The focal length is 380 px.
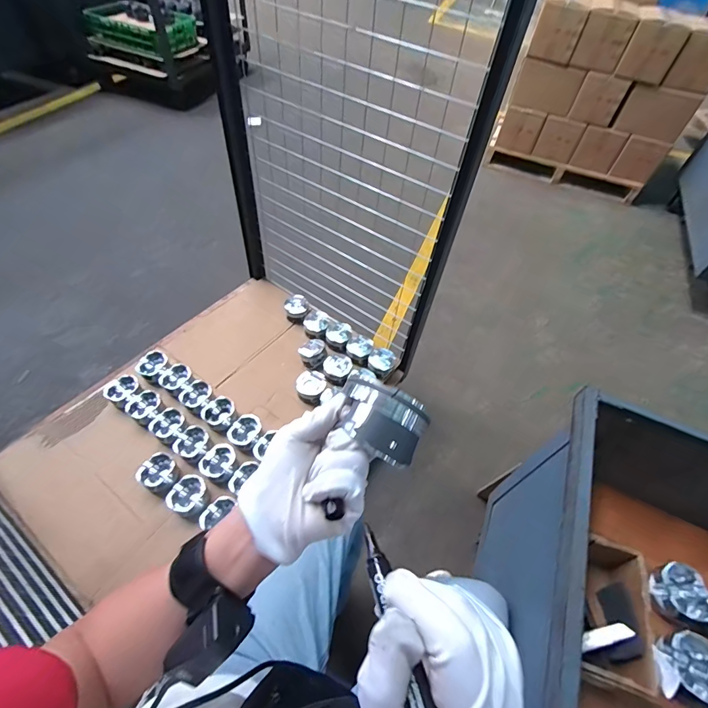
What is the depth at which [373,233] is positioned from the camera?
1.058 meters

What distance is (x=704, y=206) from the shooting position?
1766 millimetres

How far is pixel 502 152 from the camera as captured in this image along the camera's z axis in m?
2.411

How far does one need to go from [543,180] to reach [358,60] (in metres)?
2.075

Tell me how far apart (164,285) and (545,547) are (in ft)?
5.940

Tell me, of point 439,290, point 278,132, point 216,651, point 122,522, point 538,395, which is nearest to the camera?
point 216,651

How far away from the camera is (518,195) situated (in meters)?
2.378

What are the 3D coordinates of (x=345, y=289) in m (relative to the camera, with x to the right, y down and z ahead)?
(-0.033, -0.254, 1.511)

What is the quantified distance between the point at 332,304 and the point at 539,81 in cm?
176.9

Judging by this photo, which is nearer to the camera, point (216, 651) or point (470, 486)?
point (216, 651)

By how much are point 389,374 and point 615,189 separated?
2.069 m

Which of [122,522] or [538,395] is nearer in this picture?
[122,522]

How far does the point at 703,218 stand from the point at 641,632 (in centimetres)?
199.1

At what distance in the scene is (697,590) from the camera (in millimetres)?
622

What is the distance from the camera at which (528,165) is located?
7.916 ft

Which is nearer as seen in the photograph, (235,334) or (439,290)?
(235,334)

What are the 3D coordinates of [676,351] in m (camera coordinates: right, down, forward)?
(1.345, -0.011, 1.569)

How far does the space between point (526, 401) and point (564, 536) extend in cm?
96.3

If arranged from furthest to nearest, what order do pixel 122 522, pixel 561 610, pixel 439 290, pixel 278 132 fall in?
pixel 439 290 → pixel 278 132 → pixel 122 522 → pixel 561 610

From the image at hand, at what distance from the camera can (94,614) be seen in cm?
31.6

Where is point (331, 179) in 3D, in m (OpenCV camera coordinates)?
(-0.059, -0.464, 1.027)

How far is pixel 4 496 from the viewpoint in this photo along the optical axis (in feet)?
3.016

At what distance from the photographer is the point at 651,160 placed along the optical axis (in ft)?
6.930
